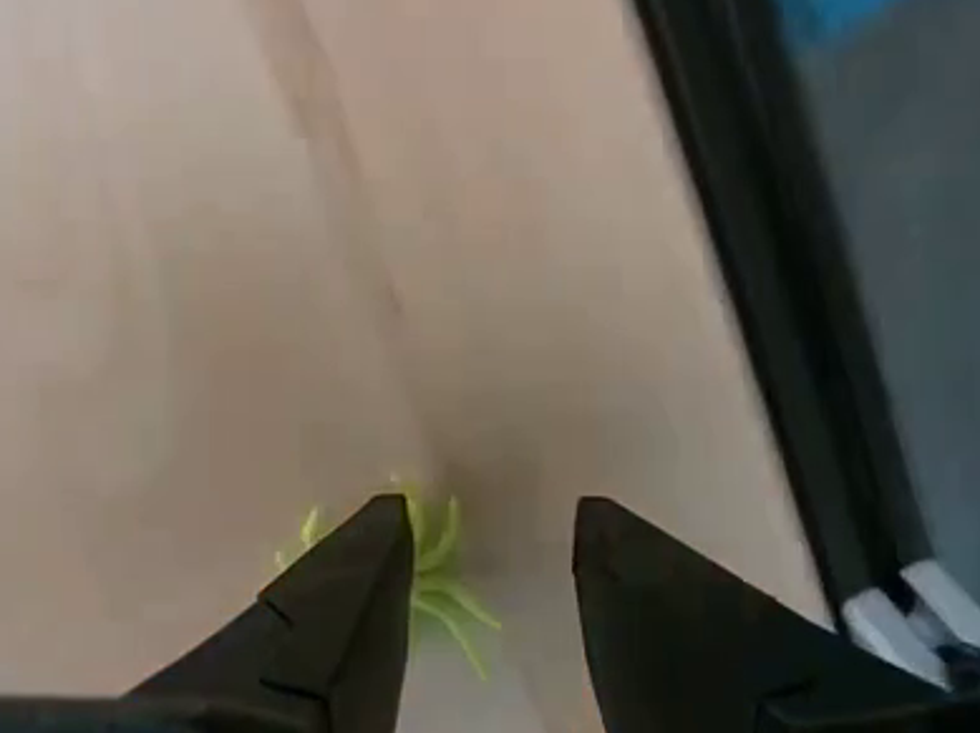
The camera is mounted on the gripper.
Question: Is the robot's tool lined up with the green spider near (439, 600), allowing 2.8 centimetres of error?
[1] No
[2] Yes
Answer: [2] Yes

